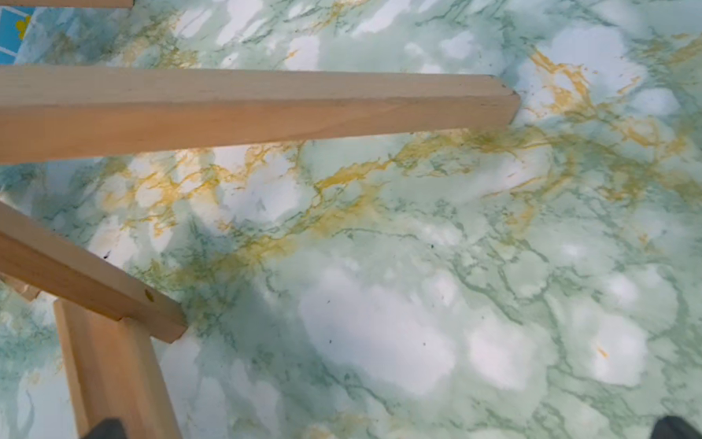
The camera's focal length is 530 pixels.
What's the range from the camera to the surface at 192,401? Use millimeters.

Around 290 millimeters.

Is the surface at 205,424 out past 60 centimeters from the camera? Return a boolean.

False

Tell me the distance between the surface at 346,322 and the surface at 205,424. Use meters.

~0.094 meters

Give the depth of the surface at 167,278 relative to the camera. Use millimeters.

The camera is 325 millimeters from the surface at 167,278.

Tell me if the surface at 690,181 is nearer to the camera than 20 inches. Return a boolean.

True

